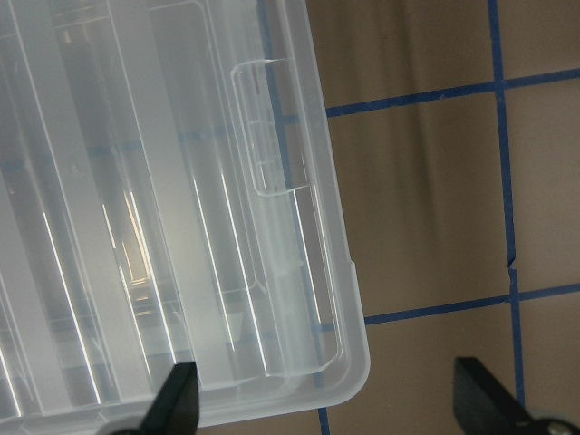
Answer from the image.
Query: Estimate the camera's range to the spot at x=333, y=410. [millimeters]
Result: Somewhere near 504 mm.
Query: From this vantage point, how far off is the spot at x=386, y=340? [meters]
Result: Close to 0.490 m.
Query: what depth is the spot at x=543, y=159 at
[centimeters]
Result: I'd estimate 45.8 cm.
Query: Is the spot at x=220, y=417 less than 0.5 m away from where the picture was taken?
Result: Yes.
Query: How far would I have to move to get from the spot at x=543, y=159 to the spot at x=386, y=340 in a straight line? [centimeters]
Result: About 26.5 cm apart.
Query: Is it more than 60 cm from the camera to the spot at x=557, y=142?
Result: No.
